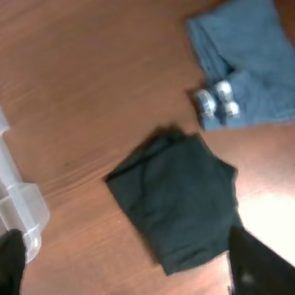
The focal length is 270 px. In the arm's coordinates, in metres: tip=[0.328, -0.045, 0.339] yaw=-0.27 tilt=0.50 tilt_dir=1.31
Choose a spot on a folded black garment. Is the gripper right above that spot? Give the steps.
Folded black garment: at (179, 201)
Going straight down, the gripper lands at: (118, 182)
Gap right in the picture ≈ 0.096 m
Gap up in the picture ≈ -0.026 m
Picture right, in the arm's axes = (cos(yaw), sin(yaw)) = (cos(-0.27), sin(-0.27)) = (0.964, -0.267)
Picture up, in the arm's axes = (-sin(yaw), cos(yaw)) = (0.267, 0.964)
Move = gap right × picture right + gap up × picture up = 0.096 × (0.964, -0.267) + (-0.026) × (0.267, 0.964) = (0.086, -0.051) m
New position = tip + move = (0.328, -0.045) + (0.086, -0.051) = (0.414, -0.096) m
Length of the move = √(0.086² + (-0.051)²) = 0.100 m
Lined up (within 0.02 m)? 0.100 ≥ 0.02, so no
